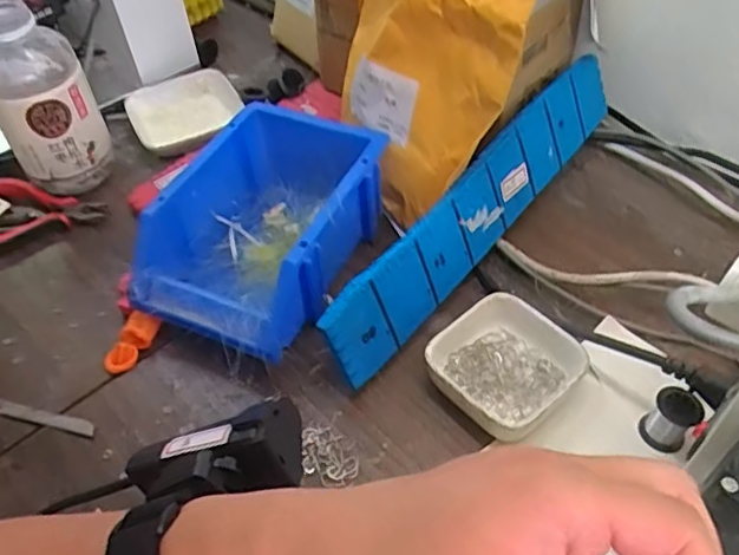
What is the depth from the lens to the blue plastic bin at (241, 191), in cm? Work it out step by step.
Edge pixels: (303, 112), (214, 339)
Actual size across the view: about 18.1 cm
Size in pixels = sqrt((303 - 214)^2 + (339 - 112)^2) = 244 px
Focal length: about 680 px
Distance = focal length * actual size / size in pixels = 680 * 18.1 / 244 = 50.4 cm
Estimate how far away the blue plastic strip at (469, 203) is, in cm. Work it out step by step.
Edge pixels: (333, 353), (602, 83)
Actual size across the view: about 28.7 cm
Size in pixels = sqrt((602 - 333)^2 + (353 - 83)^2) = 381 px
Distance = focal length * actual size / size in pixels = 680 * 28.7 / 381 = 51.2 cm
